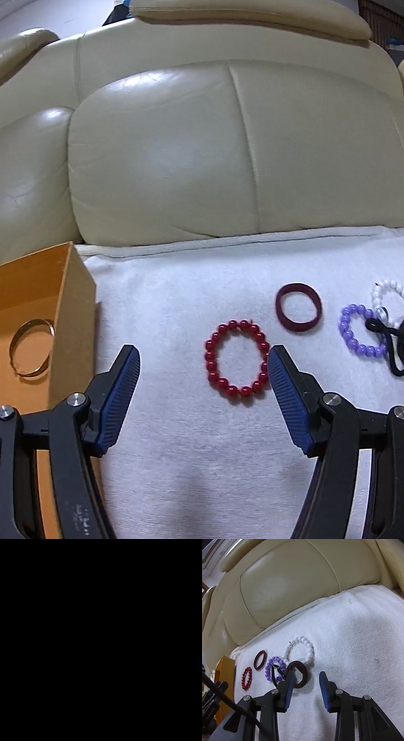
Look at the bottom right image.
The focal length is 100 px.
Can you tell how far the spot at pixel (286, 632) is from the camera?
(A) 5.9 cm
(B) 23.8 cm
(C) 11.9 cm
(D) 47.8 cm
B
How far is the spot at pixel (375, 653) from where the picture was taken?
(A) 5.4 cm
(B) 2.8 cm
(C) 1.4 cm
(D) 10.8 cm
D
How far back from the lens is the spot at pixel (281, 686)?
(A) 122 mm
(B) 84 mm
B
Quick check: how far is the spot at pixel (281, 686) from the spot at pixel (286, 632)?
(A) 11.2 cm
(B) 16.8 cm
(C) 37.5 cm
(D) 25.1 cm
B
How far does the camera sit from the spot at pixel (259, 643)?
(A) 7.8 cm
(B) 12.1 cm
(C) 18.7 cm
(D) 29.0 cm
D
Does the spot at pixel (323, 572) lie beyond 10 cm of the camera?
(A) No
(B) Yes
B
